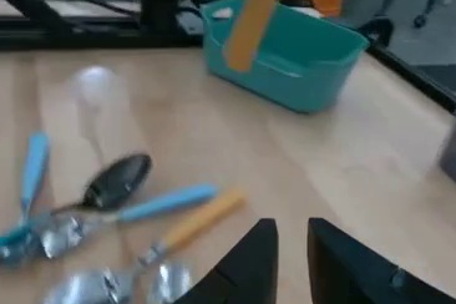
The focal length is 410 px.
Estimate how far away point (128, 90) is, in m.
0.485
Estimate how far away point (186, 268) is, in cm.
30.0
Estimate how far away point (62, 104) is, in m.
0.437
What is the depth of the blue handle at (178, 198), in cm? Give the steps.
True size: about 8.9 cm
Opposite edges: (117, 216), (217, 188)
Size in the image = sqrt((217 - 117)^2 + (216 - 188)^2) = 104 px
Depth = focal length * true size / size in the image = 410 * 8.9 / 104 = 35.1 cm
